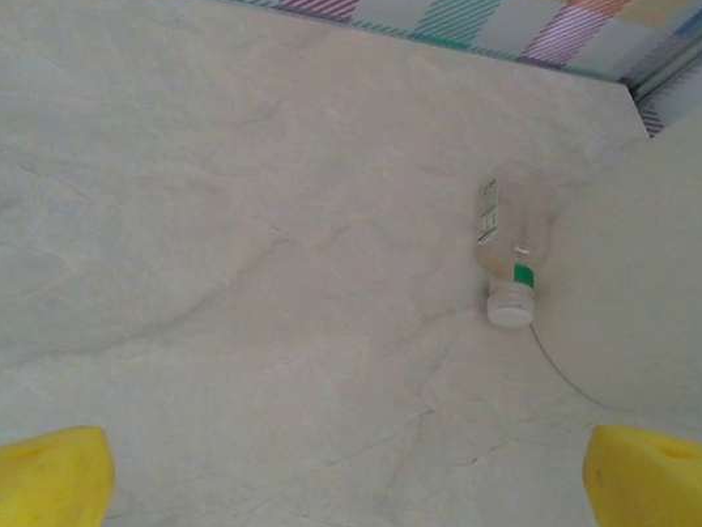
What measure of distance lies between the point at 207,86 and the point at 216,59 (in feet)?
0.120

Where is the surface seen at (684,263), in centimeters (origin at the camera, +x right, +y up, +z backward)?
(23.6, 0.0, -36.3)

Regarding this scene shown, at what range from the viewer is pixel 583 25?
68.2 cm

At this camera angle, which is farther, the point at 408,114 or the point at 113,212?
the point at 408,114

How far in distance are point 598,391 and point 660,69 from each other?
0.564 meters

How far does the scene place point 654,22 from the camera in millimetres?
703

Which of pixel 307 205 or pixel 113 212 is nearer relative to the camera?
pixel 113 212

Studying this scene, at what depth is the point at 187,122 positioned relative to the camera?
1.448ft

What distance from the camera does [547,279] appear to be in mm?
488

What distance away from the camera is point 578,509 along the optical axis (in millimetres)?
446

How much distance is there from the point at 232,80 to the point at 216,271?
196 mm

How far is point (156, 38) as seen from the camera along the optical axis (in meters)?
0.463

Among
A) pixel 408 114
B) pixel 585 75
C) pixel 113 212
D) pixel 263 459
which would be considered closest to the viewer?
pixel 263 459

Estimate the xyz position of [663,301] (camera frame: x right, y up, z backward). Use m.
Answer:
(0.233, -0.028, -0.384)

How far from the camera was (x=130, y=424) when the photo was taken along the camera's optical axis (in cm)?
33.2

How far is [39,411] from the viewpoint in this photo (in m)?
0.315

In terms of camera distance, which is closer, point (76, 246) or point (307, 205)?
point (76, 246)

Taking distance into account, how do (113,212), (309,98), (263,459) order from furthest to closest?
(309,98)
(113,212)
(263,459)

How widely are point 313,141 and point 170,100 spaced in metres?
0.132

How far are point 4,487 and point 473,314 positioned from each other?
448mm

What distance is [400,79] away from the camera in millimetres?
576

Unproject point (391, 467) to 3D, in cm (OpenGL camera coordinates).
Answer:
(3.1, -15.6, -39.3)

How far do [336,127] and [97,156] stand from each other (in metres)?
0.222
